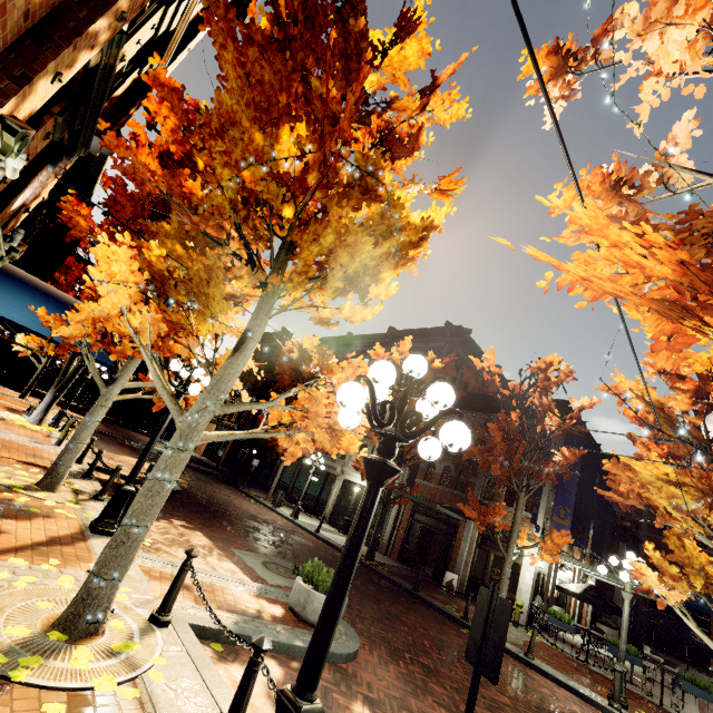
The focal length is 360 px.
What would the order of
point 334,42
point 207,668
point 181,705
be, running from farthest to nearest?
point 334,42 > point 207,668 > point 181,705

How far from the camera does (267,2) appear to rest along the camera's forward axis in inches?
217

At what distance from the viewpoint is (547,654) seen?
11703 millimetres

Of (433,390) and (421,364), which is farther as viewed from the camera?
(421,364)

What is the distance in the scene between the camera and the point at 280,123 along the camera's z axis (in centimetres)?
439

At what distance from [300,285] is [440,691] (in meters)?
7.21

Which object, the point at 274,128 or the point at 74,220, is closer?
the point at 274,128

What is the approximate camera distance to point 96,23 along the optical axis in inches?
143

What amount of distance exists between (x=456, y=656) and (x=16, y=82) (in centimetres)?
1191

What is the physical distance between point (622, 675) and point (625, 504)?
442 cm

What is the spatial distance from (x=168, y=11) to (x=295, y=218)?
5.43 meters

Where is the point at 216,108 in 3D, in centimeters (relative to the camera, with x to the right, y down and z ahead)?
(-182, -322, 463)

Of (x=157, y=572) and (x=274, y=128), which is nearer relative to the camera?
(x=274, y=128)

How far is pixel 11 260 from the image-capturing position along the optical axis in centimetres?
698

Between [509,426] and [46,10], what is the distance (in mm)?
15012

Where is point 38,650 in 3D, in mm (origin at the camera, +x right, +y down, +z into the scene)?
(-2898, 2675, 3248)

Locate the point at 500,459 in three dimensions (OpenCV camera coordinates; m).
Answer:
(5.49, 3.92, 13.58)

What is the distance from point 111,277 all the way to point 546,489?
17622 mm

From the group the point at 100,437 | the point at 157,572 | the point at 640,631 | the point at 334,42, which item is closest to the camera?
the point at 334,42

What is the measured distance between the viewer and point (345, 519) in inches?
826

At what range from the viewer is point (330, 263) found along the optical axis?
6.52 m

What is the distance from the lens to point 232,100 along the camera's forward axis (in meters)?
4.47

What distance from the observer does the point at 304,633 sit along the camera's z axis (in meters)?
5.85
